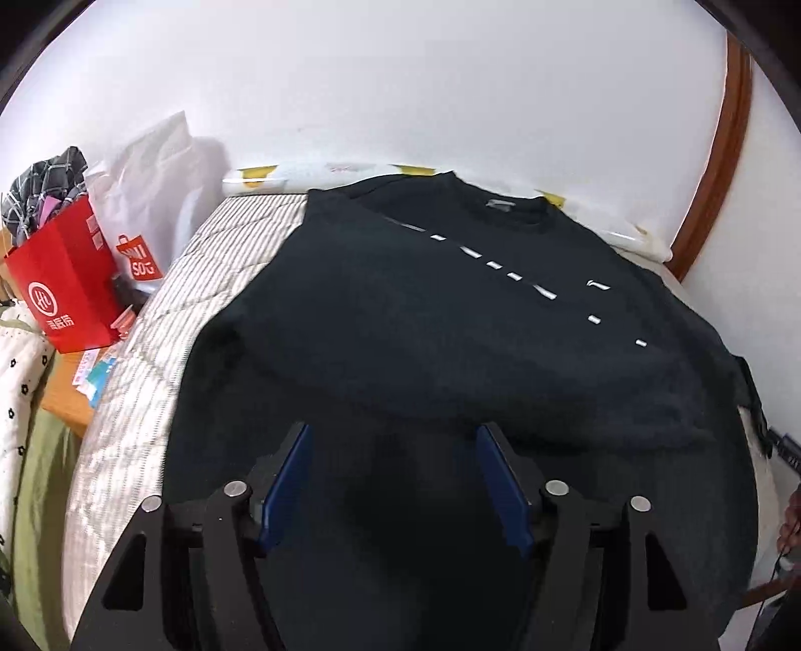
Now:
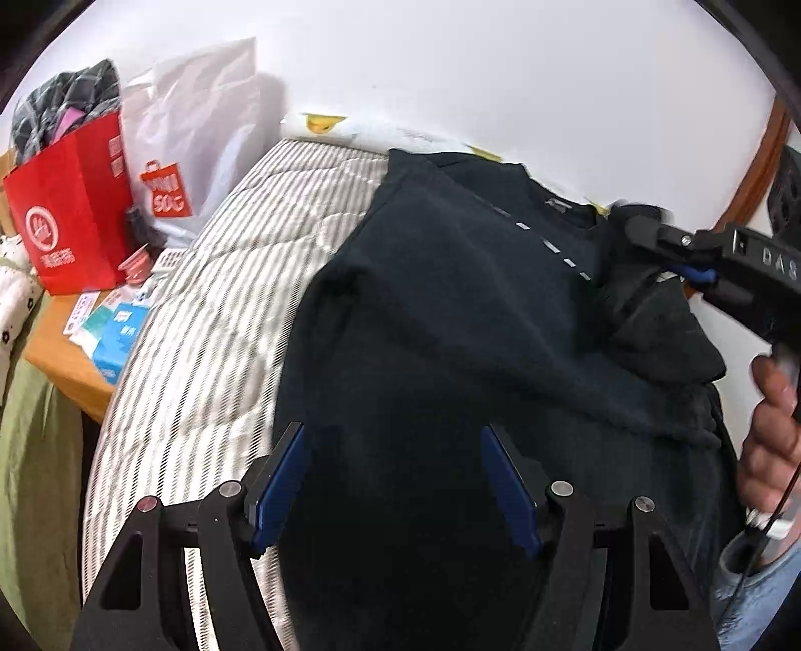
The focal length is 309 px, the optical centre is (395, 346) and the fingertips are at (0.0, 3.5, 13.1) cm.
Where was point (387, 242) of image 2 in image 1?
[274, 290]
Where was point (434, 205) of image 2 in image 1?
[336, 240]
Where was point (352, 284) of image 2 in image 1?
[230, 338]
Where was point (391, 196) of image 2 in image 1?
[293, 240]
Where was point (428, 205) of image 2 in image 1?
[330, 241]
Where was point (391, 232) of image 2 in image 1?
[281, 278]
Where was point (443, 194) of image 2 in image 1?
[349, 225]
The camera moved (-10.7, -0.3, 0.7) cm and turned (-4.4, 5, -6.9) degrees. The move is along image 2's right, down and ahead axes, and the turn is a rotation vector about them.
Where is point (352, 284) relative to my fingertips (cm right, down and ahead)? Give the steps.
Match in image 1: (230, 338)
Lens distortion: too large to triangulate
Estimated depth ≈ 18.6 cm
Right of the camera = (x − centre x) × depth / focal length = (352 − 395) × 18.6 / 309 = -2.6 cm
Down from the camera = (y − centre y) × depth / focal length = (284 − 346) × 18.6 / 309 = -3.7 cm
From the fingertips = (right, down, depth) − fingertips = (-2.6, -3.7, 18.6) − (0.0, 3.5, 13.1) = (-2.6, -7.2, 5.5) cm
Between the fingers? no
